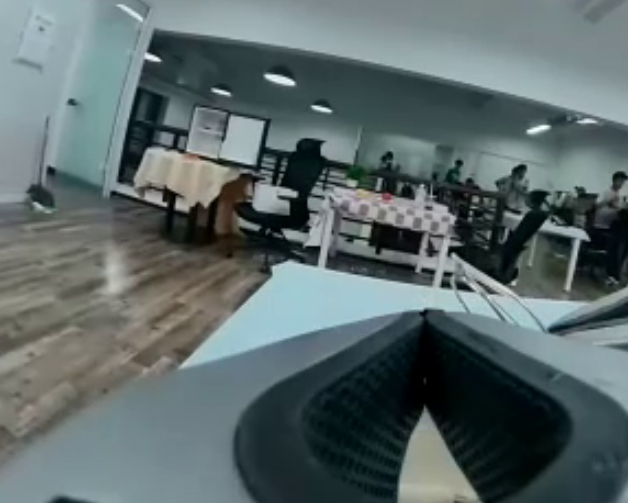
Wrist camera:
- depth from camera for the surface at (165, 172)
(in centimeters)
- It's about 265.1 centimeters away.
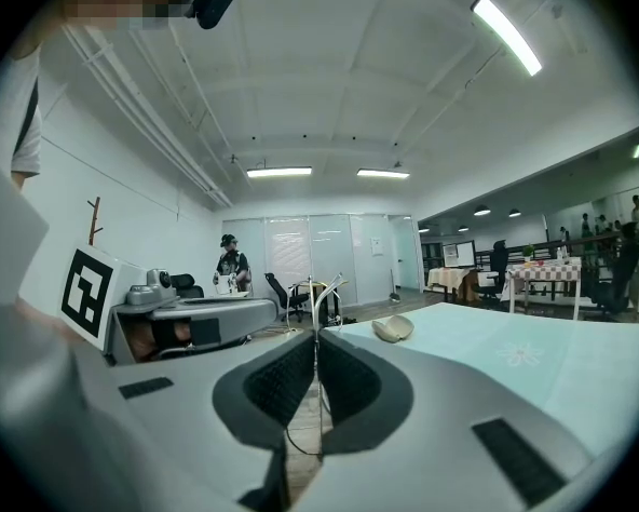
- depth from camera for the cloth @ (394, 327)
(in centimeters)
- It's about 62.2 centimeters away.
